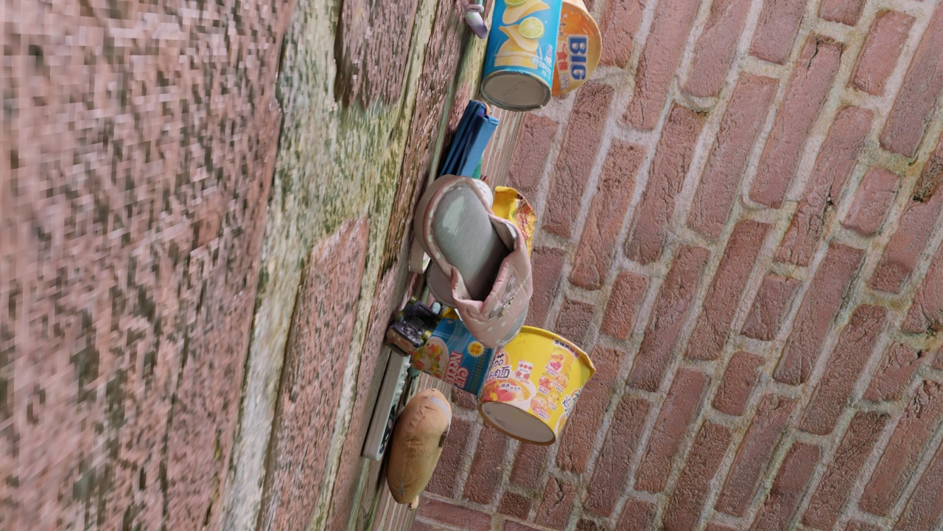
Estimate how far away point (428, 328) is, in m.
0.98
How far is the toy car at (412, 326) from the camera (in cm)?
70.1
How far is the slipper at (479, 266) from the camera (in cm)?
73.0
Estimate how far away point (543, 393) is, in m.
0.83
